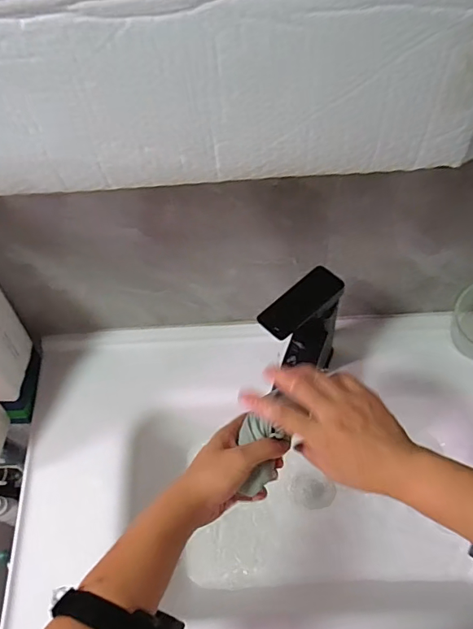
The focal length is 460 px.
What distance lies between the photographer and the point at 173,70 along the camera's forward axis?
30.7cm

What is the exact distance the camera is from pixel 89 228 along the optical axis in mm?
548

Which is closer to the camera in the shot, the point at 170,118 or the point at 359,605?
the point at 170,118

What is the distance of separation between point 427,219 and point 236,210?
0.219 metres

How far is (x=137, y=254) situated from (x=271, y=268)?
0.539 ft

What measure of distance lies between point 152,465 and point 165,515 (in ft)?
0.844

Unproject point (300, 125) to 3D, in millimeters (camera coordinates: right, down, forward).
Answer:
(42, -113, 329)

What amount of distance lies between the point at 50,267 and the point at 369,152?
16.22 inches

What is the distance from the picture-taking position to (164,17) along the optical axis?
0.956ft

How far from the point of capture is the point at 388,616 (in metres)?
0.466

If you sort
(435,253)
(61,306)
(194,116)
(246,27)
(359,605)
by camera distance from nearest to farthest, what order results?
(246,27) < (194,116) < (359,605) < (435,253) < (61,306)

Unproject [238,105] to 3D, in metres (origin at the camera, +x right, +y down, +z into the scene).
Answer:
(0.002, -0.120, 0.319)

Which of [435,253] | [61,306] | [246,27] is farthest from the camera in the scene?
[61,306]

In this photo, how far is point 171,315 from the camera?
26.20 inches

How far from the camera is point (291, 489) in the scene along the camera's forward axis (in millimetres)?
649

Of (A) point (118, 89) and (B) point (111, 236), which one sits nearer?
(A) point (118, 89)

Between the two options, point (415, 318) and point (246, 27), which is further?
point (415, 318)

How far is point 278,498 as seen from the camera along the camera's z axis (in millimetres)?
642

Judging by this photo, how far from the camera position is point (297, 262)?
1.949 ft

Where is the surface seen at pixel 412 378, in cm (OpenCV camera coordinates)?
(26.0, 10.1, 66.3)

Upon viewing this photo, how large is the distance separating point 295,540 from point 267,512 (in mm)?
59

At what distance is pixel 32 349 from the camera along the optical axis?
66.8cm

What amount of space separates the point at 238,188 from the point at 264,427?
0.247m
